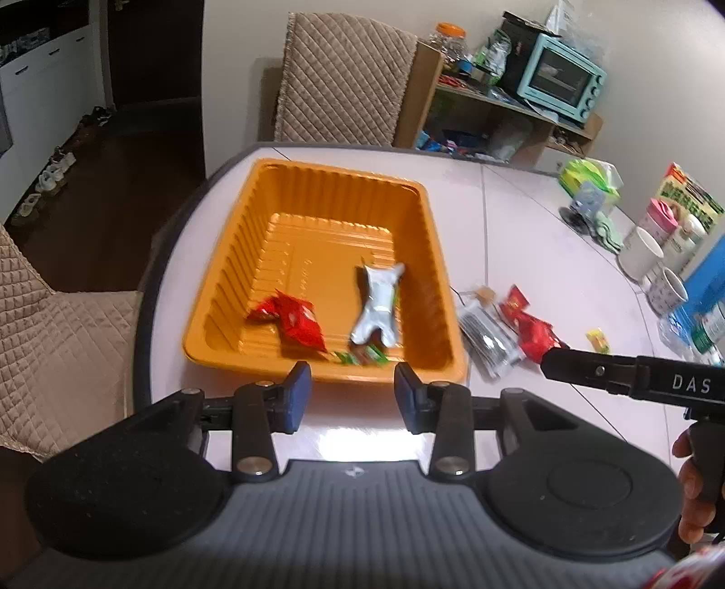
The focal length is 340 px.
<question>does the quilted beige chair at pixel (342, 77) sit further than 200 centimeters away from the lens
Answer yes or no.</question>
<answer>No</answer>
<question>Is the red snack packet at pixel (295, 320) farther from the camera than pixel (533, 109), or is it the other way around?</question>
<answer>Pixel (533, 109)</answer>
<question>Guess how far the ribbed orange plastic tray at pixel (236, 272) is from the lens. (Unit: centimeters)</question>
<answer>~30 centimeters</answer>
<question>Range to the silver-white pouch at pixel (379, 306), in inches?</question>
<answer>~13 inches</answer>
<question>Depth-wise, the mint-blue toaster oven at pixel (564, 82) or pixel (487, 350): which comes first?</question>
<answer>Pixel (487, 350)</answer>
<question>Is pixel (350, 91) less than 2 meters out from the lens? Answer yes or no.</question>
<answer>Yes</answer>
